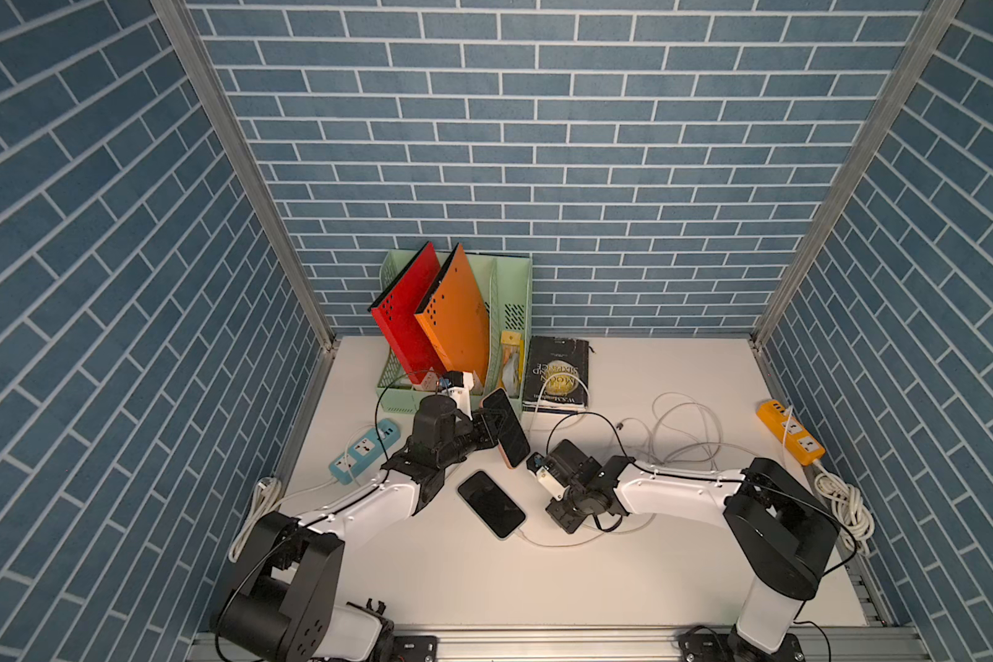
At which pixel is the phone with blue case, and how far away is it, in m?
(501, 514), 0.911 m
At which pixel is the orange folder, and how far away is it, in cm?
(452, 312), 89.5 cm
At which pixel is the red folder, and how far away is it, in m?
(394, 312), 0.887 m
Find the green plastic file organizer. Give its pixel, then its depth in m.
(395, 387), 1.117 m
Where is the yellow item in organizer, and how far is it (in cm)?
(512, 345), 118.8 cm
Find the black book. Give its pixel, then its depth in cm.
(557, 382), 110.2 cm
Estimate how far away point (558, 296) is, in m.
1.17
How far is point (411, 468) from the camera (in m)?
0.67
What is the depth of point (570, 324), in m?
1.25
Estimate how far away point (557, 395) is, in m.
1.08
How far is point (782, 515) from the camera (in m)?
0.52
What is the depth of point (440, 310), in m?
0.88
